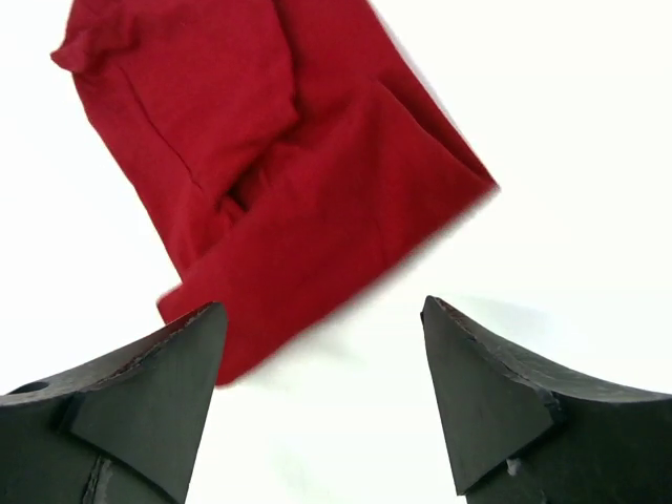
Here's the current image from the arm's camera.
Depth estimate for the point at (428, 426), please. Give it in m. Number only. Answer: 0.263
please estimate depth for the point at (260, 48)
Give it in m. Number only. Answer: 0.285
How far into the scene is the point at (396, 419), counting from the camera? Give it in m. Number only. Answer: 0.273
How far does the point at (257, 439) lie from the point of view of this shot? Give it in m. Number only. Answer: 0.334
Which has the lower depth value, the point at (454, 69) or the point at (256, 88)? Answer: point at (454, 69)
